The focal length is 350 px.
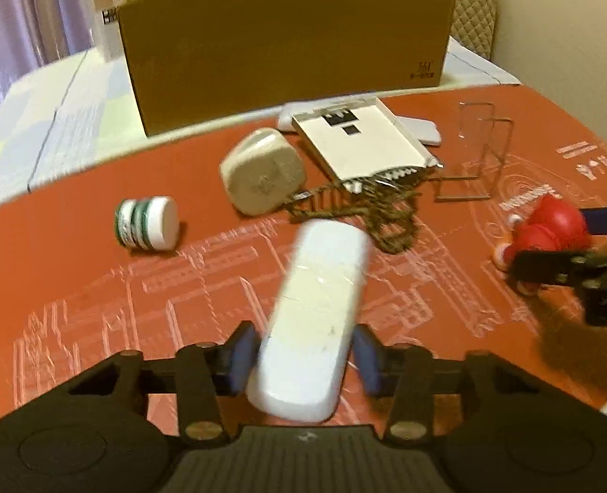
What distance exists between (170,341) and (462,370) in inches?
5.47

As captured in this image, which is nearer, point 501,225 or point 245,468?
point 245,468

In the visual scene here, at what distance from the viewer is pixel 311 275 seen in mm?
175

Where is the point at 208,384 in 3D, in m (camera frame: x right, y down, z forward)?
(-0.024, 0.034, 0.079)

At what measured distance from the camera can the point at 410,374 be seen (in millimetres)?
84

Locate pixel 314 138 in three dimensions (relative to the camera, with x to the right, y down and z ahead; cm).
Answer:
(0.9, -8.3, 26.1)

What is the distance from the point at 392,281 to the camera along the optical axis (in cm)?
19.4

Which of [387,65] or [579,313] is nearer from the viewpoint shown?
[579,313]

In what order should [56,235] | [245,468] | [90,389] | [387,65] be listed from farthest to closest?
[387,65], [56,235], [90,389], [245,468]

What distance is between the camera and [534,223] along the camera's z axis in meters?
0.18

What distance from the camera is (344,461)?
2.08 inches

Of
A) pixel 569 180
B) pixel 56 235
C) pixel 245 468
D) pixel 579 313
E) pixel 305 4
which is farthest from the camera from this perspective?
pixel 569 180

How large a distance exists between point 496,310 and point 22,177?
410mm

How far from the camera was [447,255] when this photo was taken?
207 mm

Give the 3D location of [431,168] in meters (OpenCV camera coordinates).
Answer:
(0.097, -0.059, 0.250)

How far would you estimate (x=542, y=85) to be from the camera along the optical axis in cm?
75.7

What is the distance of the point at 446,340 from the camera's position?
16.9 centimetres

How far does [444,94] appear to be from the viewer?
1.187ft

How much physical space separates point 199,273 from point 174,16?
0.639 feet

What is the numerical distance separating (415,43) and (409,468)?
0.38 meters

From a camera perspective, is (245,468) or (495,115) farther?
(495,115)

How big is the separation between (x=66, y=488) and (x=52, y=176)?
0.31m

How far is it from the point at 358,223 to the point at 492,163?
0.15 metres
